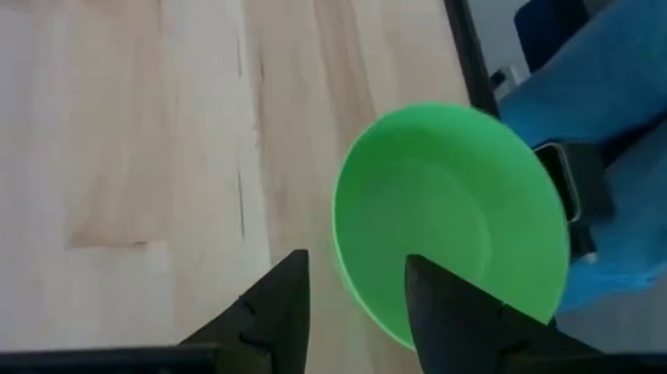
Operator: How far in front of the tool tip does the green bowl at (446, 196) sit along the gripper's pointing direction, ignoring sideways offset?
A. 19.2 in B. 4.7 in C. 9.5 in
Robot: B. 4.7 in
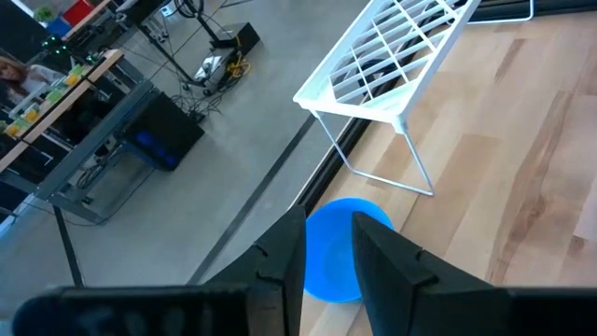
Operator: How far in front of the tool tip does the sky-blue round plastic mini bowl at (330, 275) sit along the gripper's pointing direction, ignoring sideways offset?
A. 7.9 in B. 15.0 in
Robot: A. 7.9 in
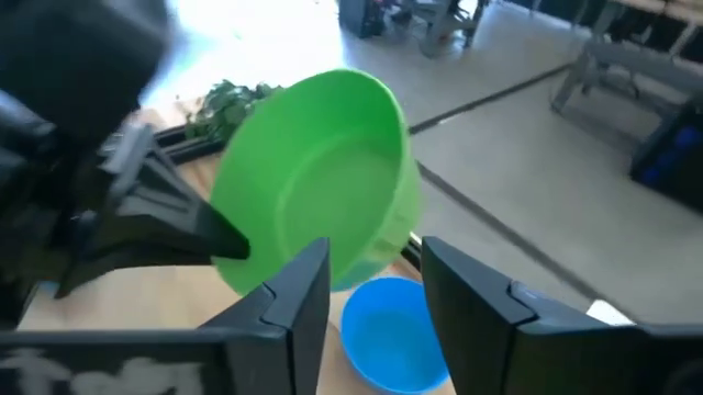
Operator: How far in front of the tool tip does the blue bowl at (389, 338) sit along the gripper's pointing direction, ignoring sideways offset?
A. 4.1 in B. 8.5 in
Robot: B. 8.5 in
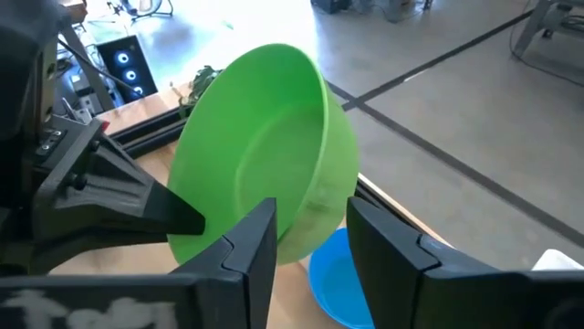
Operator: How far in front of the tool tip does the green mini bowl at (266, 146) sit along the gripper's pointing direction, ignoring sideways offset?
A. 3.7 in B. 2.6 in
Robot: A. 3.7 in
